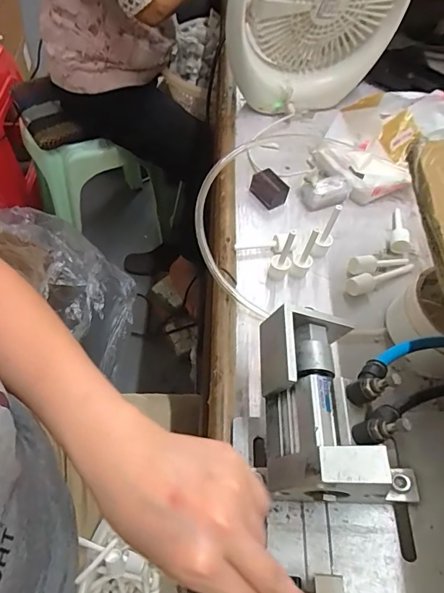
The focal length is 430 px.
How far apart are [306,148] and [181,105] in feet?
1.637

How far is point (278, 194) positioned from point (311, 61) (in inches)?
8.81

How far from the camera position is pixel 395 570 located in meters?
0.271

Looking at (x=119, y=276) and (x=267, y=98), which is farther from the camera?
(x=119, y=276)

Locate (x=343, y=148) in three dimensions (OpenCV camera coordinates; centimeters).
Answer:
(13.2, -16.3, 50.9)

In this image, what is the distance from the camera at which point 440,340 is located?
31.8 centimetres

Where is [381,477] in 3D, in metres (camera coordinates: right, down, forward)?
(0.085, 0.099, 0.240)

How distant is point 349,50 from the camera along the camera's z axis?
59.0 cm

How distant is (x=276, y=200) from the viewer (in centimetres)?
49.5

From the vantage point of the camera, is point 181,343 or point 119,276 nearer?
point 119,276

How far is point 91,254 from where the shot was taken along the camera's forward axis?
0.806 m

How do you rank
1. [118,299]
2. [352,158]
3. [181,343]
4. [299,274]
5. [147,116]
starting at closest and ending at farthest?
[299,274] < [352,158] < [118,299] < [147,116] < [181,343]

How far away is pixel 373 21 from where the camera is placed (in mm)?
543

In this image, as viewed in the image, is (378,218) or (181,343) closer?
(378,218)

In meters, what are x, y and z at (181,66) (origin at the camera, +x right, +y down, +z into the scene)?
(-0.095, -0.505, 0.970)

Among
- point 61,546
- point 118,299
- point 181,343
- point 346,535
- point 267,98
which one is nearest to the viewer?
point 346,535

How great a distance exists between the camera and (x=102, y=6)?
2.463ft

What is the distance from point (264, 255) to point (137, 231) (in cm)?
102.3

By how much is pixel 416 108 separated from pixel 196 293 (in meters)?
0.722

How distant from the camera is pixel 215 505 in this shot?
205mm

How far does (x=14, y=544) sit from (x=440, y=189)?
14.76 inches

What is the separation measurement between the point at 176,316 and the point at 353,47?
758 mm

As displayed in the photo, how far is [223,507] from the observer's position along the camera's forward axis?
0.207 meters
